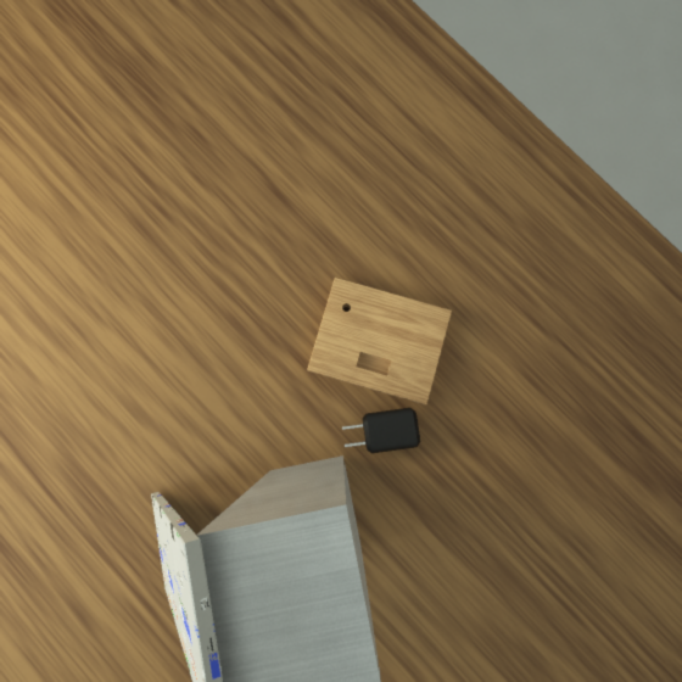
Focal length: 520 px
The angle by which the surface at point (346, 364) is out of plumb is 90 deg.
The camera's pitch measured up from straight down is 7 deg.
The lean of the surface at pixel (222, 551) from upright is 90 deg.
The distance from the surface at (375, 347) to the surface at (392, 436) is 0.07 m.
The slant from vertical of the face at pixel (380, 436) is 89 deg.
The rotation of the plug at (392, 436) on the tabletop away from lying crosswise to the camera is 8 deg.
